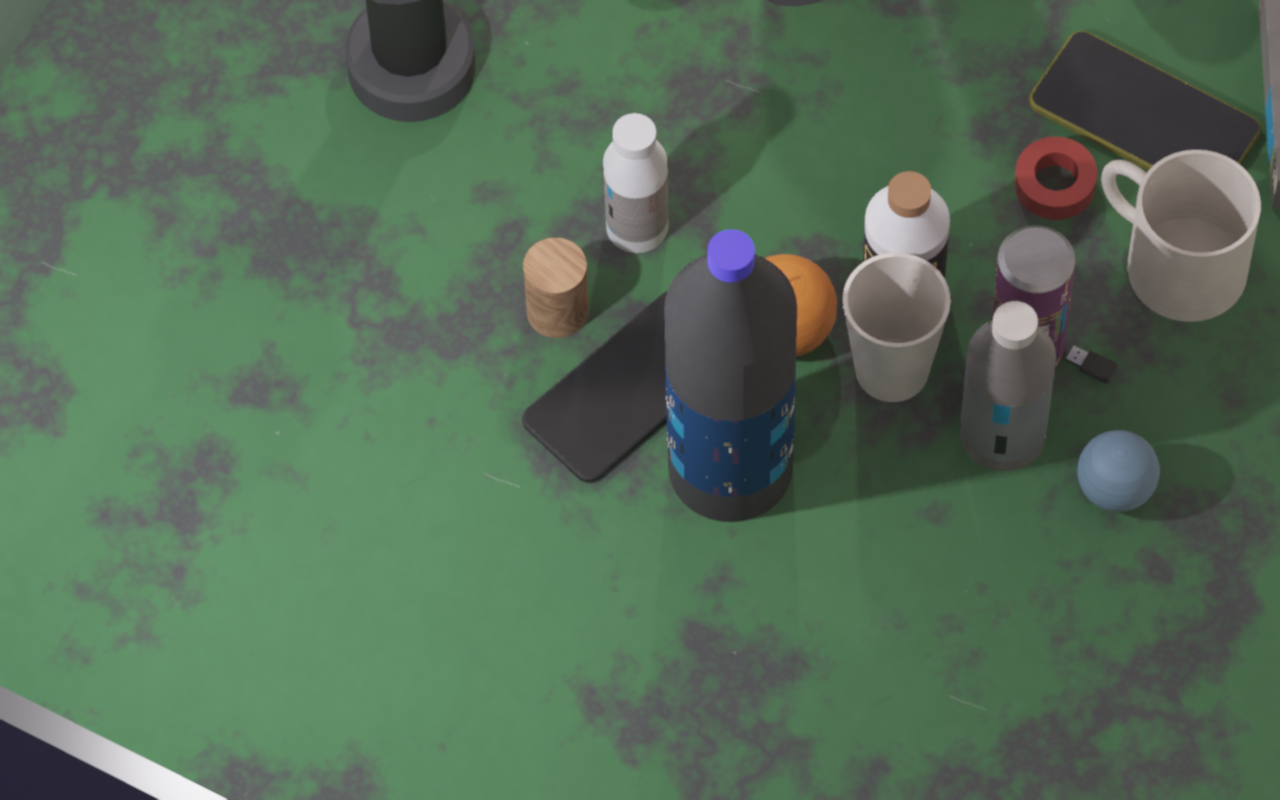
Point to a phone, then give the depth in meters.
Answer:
(1137,105), 3.563 meters

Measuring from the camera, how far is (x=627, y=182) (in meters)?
3.438

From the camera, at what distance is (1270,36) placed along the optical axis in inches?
139.82

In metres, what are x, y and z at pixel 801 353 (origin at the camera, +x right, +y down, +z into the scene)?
(0.114, -0.033, 3.452)

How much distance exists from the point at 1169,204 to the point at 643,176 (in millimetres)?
383

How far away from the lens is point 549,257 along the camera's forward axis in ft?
11.302

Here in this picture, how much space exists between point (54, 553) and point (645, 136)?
1.658 feet

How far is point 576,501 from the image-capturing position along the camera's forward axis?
135.07 inches

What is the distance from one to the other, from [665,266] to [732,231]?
0.347m

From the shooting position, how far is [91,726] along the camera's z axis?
3357mm

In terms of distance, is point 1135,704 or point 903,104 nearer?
point 1135,704

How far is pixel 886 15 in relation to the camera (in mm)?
3612

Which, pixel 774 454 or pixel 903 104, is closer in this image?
pixel 774 454

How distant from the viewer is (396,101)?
3.548 m

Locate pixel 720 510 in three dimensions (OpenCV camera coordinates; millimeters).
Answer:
(56, 77, 3406)

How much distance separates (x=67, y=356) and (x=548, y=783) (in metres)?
0.480

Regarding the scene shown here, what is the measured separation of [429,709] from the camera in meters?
3.359
